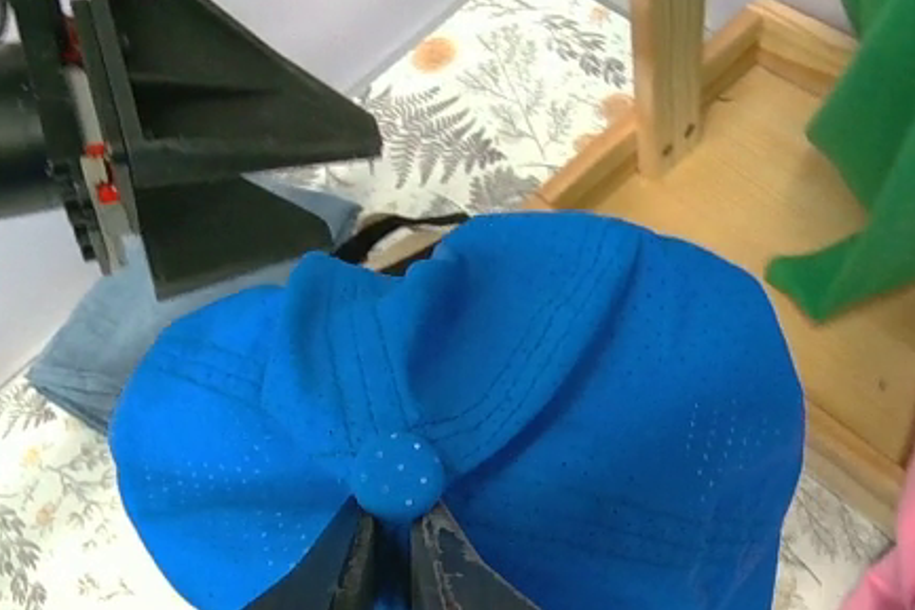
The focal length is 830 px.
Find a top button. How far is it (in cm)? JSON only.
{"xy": [398, 469], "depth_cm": 13.4}
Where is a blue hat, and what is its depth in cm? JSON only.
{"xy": [575, 378], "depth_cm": 16.2}
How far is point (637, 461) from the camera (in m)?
0.163
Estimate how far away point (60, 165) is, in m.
0.248
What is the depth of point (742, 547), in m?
0.167
